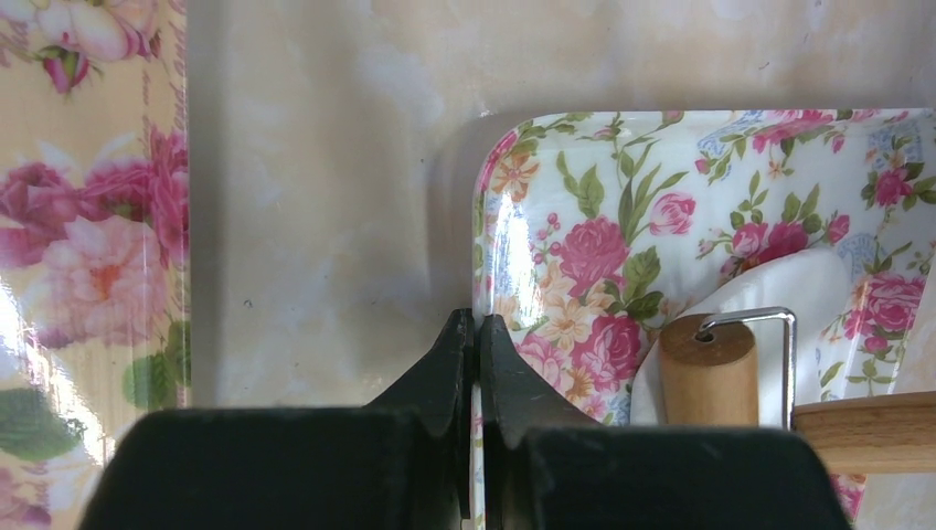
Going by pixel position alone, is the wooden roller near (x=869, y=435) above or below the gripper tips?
In the camera image, the wooden roller near (x=869, y=435) is below the gripper tips.
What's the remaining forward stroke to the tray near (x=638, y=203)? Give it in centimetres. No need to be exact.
In the pointing direction, the distance still to close between the jaws and the tray near (x=638, y=203) is 4 centimetres.
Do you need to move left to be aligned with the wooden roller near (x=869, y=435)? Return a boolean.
False
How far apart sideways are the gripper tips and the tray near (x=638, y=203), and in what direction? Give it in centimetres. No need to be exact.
The sideways correction needed to align the end effector with the tray near (x=638, y=203) is 6 centimetres to the right.
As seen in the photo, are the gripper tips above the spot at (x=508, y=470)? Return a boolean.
True.
